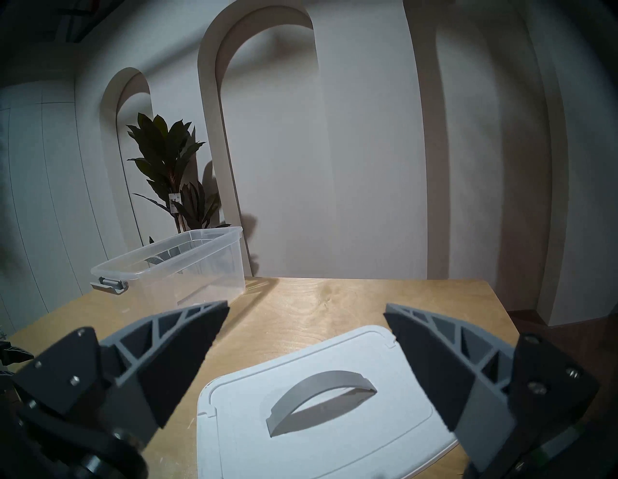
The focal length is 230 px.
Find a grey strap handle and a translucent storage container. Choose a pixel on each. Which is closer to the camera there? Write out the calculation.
Grey strap handle: at (318, 383), depth ≈ 23.2 cm
Translucent storage container: at (194, 266), depth ≈ 42.4 cm
Compare the depths: 23.2 < 42.4
Answer: grey strap handle
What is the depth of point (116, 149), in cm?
202.9
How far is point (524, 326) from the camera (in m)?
1.206
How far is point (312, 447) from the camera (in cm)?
20.0
